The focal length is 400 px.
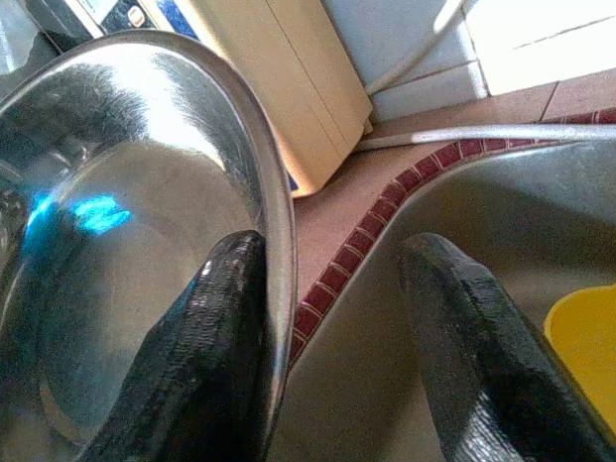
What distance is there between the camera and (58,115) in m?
0.164

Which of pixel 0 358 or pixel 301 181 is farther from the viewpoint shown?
pixel 301 181

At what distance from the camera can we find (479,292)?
0.069 meters

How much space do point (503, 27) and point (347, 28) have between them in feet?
0.481

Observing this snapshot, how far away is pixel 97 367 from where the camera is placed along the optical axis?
0.142m

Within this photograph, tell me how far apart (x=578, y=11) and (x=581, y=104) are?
6.9 cm

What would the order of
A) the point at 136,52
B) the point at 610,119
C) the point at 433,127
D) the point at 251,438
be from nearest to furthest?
the point at 251,438, the point at 136,52, the point at 610,119, the point at 433,127

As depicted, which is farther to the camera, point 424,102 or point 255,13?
point 424,102

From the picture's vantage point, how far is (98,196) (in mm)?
169

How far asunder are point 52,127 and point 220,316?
0.151 metres

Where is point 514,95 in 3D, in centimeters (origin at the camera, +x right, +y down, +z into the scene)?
(17.8, -11.7, 33.7)

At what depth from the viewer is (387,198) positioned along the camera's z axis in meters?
0.324

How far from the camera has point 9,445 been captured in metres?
0.140

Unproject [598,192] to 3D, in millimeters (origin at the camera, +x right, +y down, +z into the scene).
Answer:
(205, -27, 277)

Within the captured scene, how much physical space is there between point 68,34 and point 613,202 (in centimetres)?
48.8

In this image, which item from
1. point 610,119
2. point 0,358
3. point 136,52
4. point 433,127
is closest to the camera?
point 136,52

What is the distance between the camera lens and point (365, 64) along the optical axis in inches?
16.07

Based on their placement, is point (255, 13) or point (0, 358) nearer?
point (0, 358)

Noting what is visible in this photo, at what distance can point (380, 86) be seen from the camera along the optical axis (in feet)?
1.348

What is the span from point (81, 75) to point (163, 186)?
5.3 centimetres

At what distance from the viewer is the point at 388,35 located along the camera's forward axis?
0.374 m

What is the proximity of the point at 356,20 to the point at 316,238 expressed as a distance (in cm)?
22.2

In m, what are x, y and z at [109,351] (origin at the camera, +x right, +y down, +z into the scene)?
(-0.071, 0.043, 0.142)
